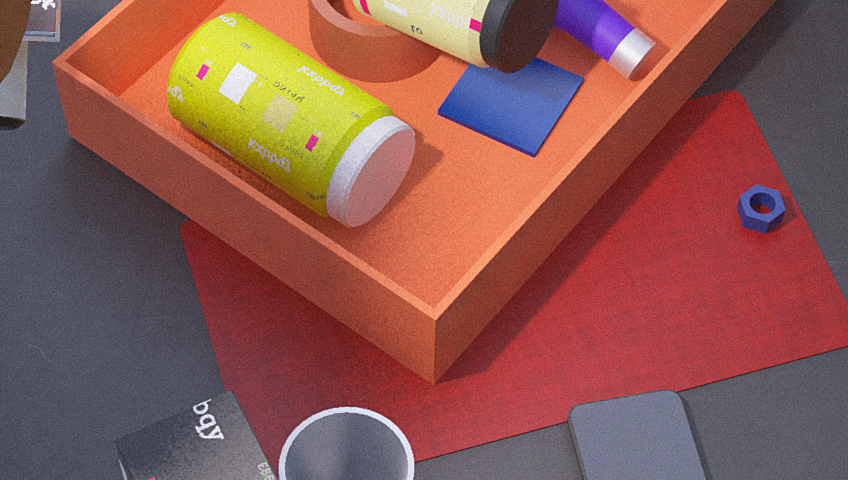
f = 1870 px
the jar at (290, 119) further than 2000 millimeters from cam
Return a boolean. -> False
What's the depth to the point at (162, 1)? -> Around 1211 millimeters.
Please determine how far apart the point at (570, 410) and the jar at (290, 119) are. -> Just about 242 millimeters.
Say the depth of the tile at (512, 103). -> 1226 millimeters.
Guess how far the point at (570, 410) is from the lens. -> Depth: 1101 millimeters.
